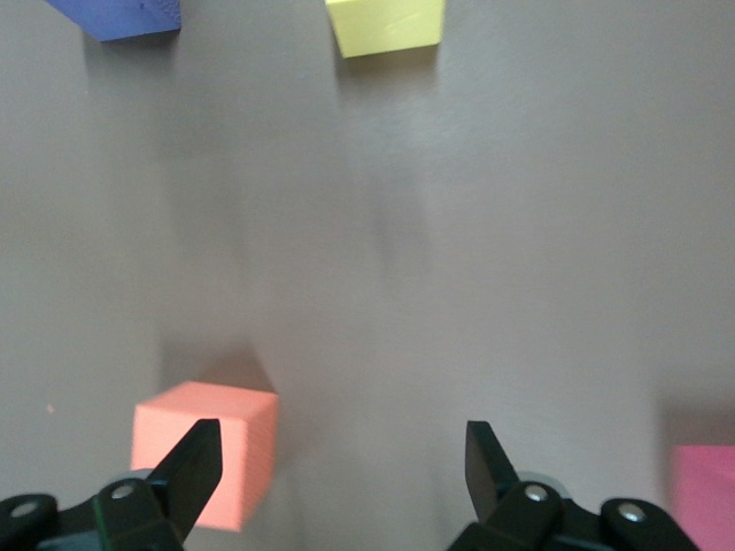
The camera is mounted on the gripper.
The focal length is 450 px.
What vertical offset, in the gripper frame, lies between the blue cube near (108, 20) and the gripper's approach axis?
up 21.6 cm
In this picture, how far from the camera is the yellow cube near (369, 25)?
25.3 cm
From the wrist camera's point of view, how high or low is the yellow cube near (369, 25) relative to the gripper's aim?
up 19.9 cm
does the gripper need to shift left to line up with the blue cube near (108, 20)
yes
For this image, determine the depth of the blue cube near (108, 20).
27.9 cm
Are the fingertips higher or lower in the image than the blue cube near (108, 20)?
lower
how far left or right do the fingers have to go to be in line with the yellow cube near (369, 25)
right 0.9 cm
